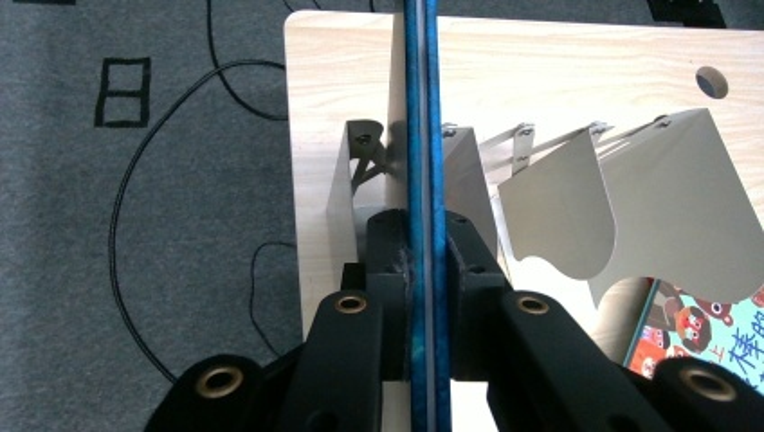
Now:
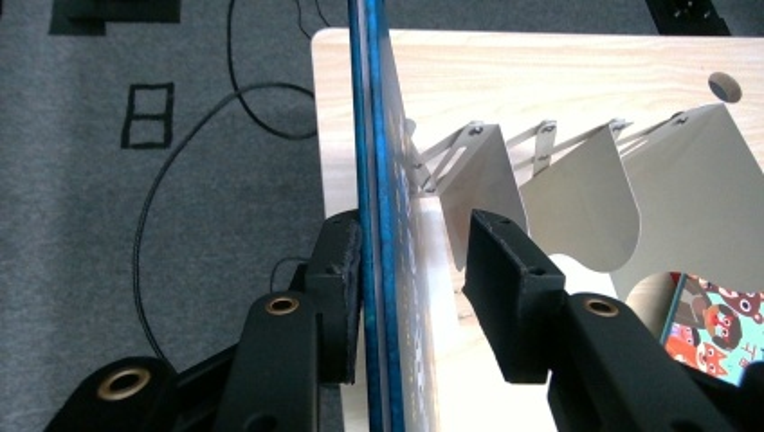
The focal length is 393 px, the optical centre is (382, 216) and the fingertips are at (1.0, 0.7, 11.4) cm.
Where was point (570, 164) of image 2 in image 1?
[549, 165]
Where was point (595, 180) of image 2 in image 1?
[573, 182]
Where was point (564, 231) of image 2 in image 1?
[541, 233]
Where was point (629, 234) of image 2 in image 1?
[605, 239]
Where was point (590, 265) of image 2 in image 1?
[565, 269]
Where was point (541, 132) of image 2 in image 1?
[518, 135]
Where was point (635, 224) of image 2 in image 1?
[610, 229]
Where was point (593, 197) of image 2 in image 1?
[570, 201]
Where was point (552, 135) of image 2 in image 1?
[530, 138]
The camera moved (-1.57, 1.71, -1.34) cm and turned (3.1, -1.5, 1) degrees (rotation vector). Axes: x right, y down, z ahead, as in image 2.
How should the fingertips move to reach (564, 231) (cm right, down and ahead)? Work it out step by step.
Same point in image 1: (541, 233)
Lens distortion: small
With the camera's turn undone = (541, 233) rotated by (-3.1, 1.5, -1) degrees = (554, 252)
Parallax in y = 252 - 231 = 21 px
Pixels from centre = 252 - 216 = 36 px
Depth = (focal length · move down - pixels from centre · move ahead) / parallax = (393 · 1.71 - 36 · (-1.34)) / 21 = (672.03 - (-48.24)) / 21 = 720.27 / 21 = 34.3 cm
Right of the camera ≈ 16.1 cm
Down from the camera ≈ 1.3 cm
Offset = (right, down, depth) - fingertips = (16.1, 1.3, 34.3) - (1.0, 0.7, 11.4) = (15.1, 0.6, 22.9) cm
Between the fingers? no
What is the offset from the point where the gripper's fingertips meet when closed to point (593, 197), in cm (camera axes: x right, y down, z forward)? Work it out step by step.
Same point in image 1: (570, 201)
Lens distortion: small
With the camera's turn undone = (570, 201) rotated by (-3.1, 1.5, -1) degrees = (583, 219)
Parallax in y = 219 - 197 = 22 px
Pixels from centre = 219 - 216 = 3 px
Depth = (focal length · move down - pixels from centre · move ahead) / parallax = (393 · 1.71 - 3 · (-1.34)) / 22 = (672.03 - (-4.02)) / 22 = 676.05 / 22 = 30.7 cm
Right of the camera ≈ 16.7 cm
Down from the camera ≈ -1.5 cm
Offset = (right, down, depth) - fingertips = (16.7, -1.5, 30.7) - (1.0, 0.7, 11.4) = (15.7, -2.2, 19.3) cm
Between the fingers? no
